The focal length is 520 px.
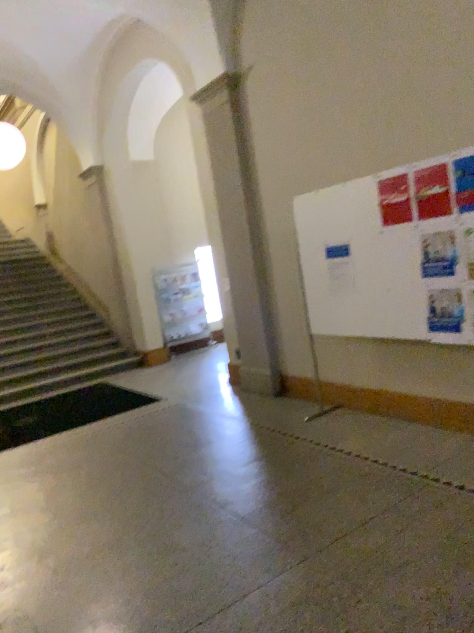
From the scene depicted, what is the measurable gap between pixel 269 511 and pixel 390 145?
275 cm

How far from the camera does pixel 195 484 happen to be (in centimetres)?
353

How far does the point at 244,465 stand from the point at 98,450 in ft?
4.73

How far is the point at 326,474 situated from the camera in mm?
3373

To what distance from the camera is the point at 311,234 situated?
14.7 feet

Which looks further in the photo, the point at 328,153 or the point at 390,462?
the point at 328,153

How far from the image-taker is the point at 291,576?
2.40 meters

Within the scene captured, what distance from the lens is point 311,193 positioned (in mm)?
4453

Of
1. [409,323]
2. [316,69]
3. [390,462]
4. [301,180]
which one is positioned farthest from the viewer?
[301,180]

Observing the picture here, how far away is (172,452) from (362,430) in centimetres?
151

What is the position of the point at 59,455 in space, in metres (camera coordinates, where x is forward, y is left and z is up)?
(4.49, 1.52, -1.25)

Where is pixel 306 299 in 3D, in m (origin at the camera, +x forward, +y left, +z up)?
(4.68, -0.63, 0.09)

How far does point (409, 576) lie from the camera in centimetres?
228

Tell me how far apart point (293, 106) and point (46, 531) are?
3878 millimetres

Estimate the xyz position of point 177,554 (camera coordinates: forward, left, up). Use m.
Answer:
(2.73, 0.30, -1.27)

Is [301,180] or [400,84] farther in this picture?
[301,180]

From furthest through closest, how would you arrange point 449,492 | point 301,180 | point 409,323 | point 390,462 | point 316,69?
point 301,180 → point 316,69 → point 409,323 → point 390,462 → point 449,492

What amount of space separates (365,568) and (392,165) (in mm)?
2828

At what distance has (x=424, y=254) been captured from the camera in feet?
11.7

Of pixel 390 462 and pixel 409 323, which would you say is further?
pixel 409 323

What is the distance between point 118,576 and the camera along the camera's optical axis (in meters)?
2.61

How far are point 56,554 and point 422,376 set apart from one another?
9.33 ft

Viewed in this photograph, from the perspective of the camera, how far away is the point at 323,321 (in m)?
4.54
